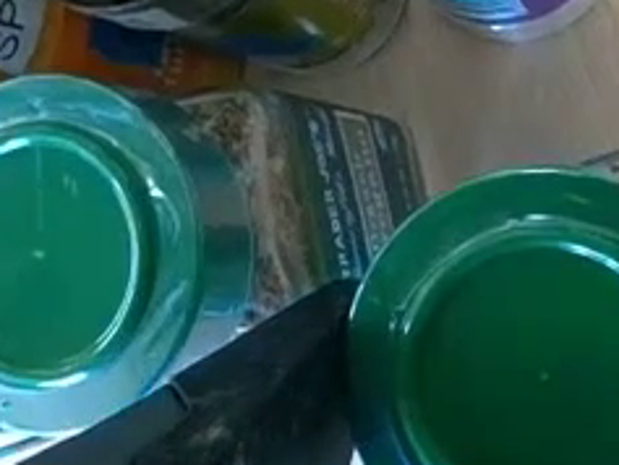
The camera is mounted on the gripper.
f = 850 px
Input: depth of the point at <612, 330>
Output: Close to 3.2 in.
Input: Is the gap between the camera and the green-lidded jar at <552, 372> smaller than 2 in? (Y/N)
Output: N
Input: If I drew a straight line from the green-lidded jar at <552, 372> to the point at <432, 223>, how long would it be?
Output: I get 0.8 in.
Input: Is the point at <366, 309> nearer to the camera than the point at <612, 131>, or the other way round?
Output: The point at <366, 309> is closest.
Input: Please report how much more distance separates the camera from the point at <463, 71> than from the point at <189, 53>.
Output: About 1.8 in further away.
Input: Distance of the point at <612, 330> relative to the point at <189, 53>?
Output: I get 5.0 in.
Input: For this image, determine the depth of the point at <278, 377>.
Output: Its depth is about 3.1 in.
